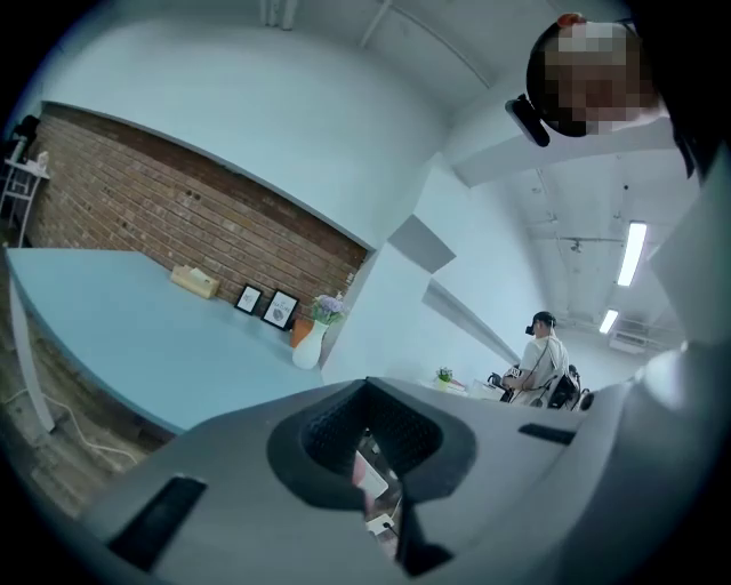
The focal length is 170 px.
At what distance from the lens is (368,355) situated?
100.5 cm

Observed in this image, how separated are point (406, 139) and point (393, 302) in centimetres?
115.9

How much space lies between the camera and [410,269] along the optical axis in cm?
104.3

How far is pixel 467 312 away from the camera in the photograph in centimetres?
150.5

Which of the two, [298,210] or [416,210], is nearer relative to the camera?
[416,210]

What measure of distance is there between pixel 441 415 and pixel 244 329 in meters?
0.837

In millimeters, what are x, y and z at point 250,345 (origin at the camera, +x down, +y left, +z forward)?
(202, 441, 584)

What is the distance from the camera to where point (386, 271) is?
0.978 meters

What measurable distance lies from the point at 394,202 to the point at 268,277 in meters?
0.886

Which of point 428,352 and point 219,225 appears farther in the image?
point 428,352

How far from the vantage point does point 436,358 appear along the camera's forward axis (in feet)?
5.139

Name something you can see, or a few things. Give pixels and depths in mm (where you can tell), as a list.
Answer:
- vase [307, 349]: 639 mm
- brick wall [147, 194]

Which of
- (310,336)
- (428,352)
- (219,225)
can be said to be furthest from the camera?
(428,352)

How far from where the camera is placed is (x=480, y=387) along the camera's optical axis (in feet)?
3.543

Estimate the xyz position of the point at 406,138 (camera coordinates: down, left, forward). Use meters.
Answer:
(-1.111, -0.300, 0.966)

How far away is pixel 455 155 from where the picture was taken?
0.878m

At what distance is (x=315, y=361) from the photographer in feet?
2.162

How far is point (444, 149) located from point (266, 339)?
1751 millimetres
